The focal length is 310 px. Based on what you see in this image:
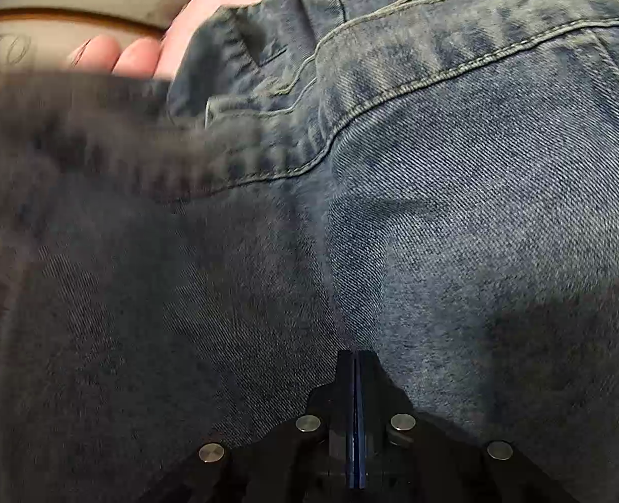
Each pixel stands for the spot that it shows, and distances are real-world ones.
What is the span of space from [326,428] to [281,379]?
0.06 m

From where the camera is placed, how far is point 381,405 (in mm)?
85

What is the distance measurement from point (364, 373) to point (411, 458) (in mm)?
41

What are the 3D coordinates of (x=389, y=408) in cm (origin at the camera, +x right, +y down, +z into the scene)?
(2.4, 4.8, 8.3)

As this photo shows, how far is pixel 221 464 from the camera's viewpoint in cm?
6.2

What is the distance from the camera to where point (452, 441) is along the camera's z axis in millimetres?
65

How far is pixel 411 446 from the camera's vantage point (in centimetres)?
6.5

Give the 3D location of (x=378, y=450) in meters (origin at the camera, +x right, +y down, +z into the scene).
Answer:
(0.017, 0.052, 0.068)

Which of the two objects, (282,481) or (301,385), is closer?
(282,481)

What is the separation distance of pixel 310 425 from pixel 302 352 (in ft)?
0.21

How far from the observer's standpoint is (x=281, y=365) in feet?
0.46

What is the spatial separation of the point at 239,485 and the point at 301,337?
8.8 cm

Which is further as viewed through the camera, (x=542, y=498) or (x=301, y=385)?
(x=301, y=385)

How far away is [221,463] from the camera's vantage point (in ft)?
0.20

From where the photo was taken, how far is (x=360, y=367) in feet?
0.35

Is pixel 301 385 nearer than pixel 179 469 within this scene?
No

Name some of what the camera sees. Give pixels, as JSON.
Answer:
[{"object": "blue denim jacket", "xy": [492, 191]}]

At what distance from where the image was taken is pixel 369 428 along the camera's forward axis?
0.247 feet
